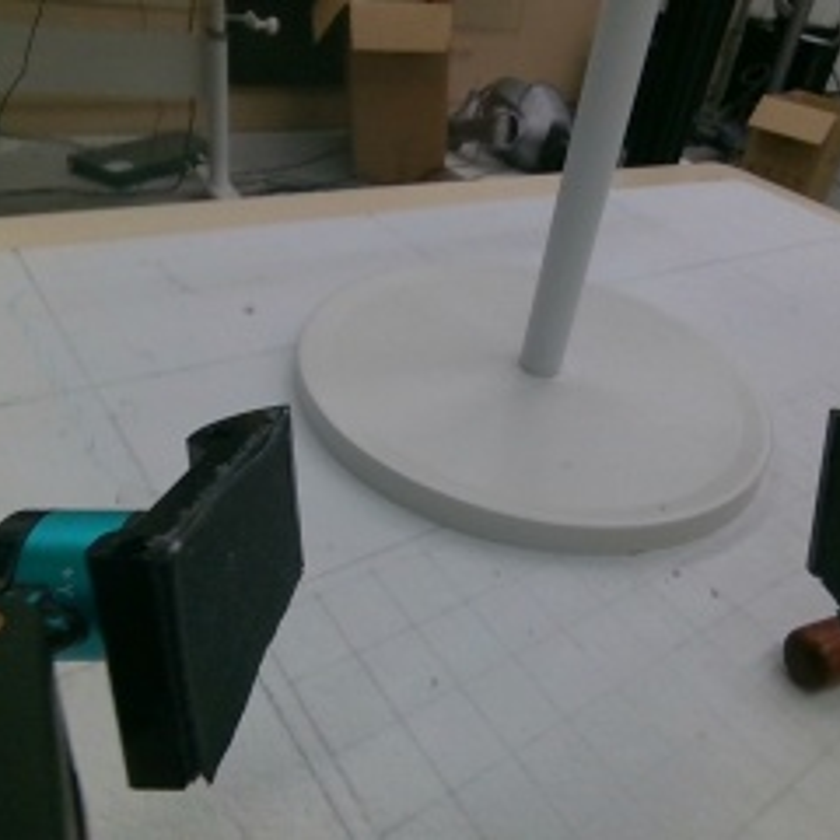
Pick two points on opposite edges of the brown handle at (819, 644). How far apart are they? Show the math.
Physical size: about 1.9 cm
Opposite edges: (809, 623), (839, 682)
Size in the image = sqrt((839 - 809)^2 + (682 - 623)^2) = 66 px
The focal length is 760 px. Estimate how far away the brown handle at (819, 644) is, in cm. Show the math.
Distance = focal length * physical size / size in the image = 760 * 1.9 / 66 = 21.9 cm
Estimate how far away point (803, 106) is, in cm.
273.2
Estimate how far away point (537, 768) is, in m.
0.197
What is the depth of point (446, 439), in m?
0.287
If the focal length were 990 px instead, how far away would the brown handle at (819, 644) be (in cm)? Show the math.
Distance = focal length * physical size / size in the image = 990 * 1.9 / 66 = 28.5 cm
